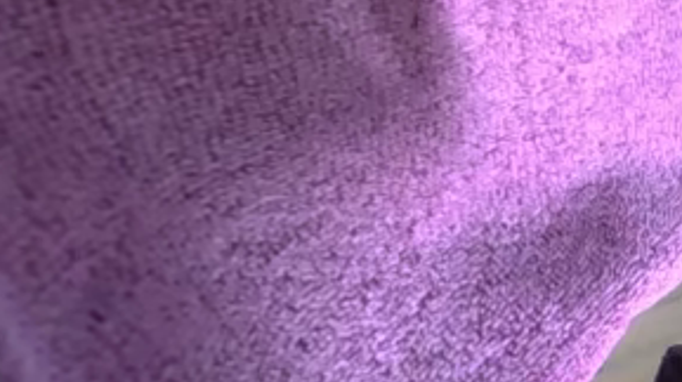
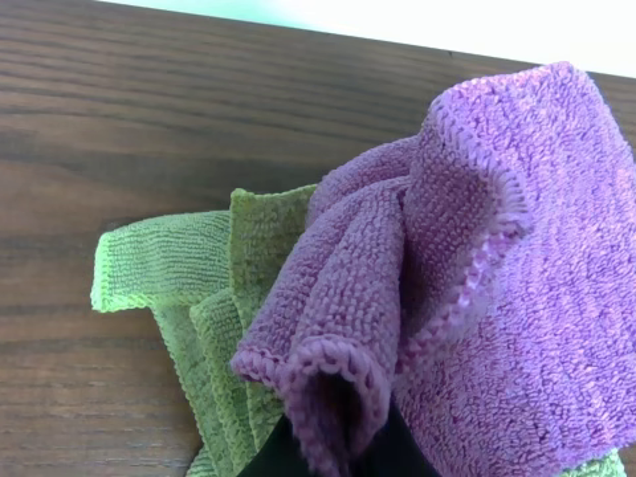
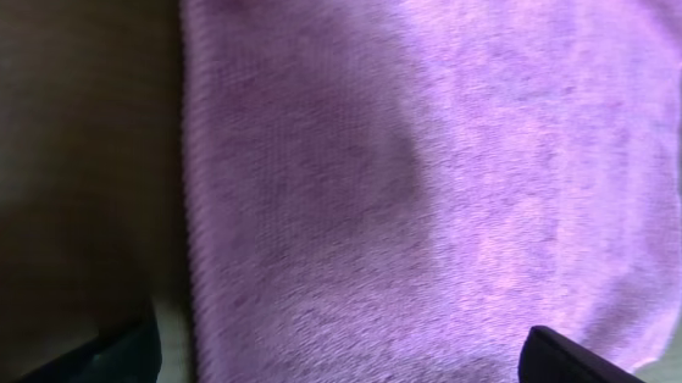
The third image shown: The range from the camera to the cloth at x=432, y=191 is 6 inches.
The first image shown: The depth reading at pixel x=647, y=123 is 6 inches.
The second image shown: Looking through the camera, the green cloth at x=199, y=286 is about 6 inches away.
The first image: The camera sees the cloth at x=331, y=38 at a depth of 4 inches.
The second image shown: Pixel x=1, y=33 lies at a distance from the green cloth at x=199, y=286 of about 6 inches.
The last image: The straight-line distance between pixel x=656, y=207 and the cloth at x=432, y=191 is 8 inches.
